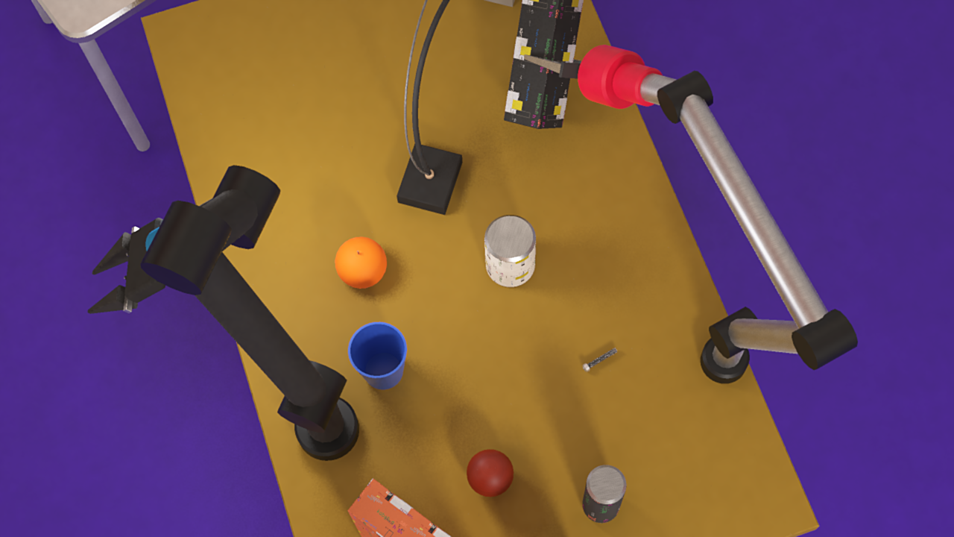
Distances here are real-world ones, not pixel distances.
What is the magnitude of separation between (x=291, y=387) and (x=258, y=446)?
3.011 feet

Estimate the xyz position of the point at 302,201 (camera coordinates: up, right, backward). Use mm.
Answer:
(104, -269, -2198)

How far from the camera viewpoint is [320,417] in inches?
73.44

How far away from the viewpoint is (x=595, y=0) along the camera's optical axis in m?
3.011

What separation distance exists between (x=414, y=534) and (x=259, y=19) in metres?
0.980

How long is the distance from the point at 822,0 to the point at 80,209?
159.6cm

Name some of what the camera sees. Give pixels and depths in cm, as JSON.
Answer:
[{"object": "cup", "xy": [378, 354], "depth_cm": 209.9}, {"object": "bolt", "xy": [598, 359], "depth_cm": 208.2}]

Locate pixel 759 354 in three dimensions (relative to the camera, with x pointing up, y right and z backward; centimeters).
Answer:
(-16.5, 53.9, -271.6)

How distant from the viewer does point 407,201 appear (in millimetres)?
2175

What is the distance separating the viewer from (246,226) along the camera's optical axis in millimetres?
1618

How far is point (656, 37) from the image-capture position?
297.5 cm

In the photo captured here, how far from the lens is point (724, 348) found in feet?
6.398

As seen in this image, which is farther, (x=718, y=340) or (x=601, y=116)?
(x=601, y=116)

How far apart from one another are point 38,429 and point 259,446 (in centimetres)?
42.5

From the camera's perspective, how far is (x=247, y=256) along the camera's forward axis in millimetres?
2166

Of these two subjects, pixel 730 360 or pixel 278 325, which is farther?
pixel 730 360

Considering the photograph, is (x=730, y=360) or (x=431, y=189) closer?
(x=730, y=360)

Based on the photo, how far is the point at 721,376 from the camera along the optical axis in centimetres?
204.4
